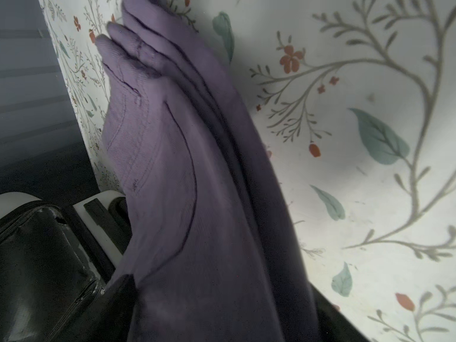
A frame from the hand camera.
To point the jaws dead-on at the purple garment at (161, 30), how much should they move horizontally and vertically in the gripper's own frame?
Left by 3.5 centimetres and up by 10.9 centimetres.

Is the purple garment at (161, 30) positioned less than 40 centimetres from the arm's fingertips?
Yes.

